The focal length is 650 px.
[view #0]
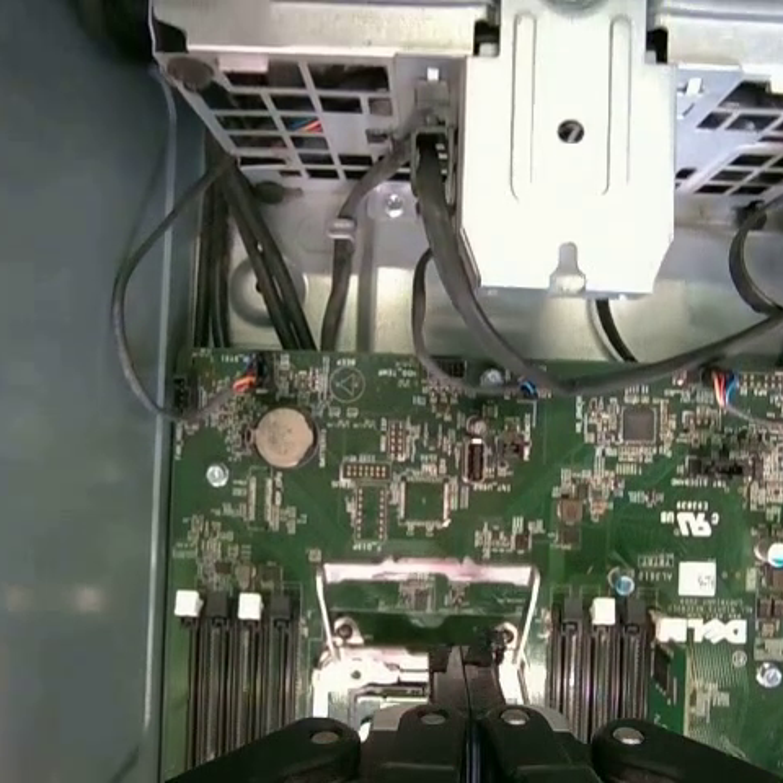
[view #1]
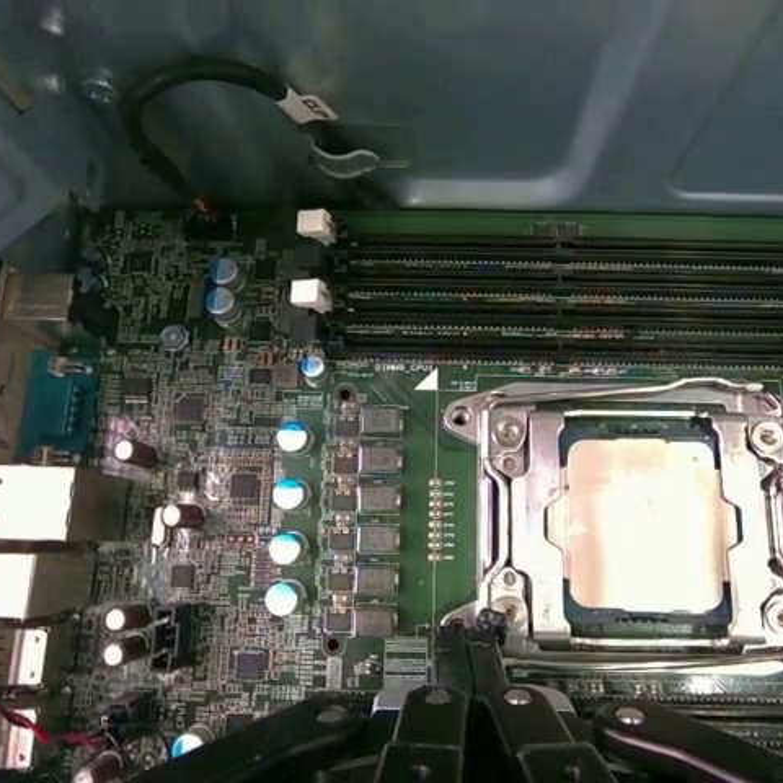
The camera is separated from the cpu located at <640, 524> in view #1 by 7 inches.
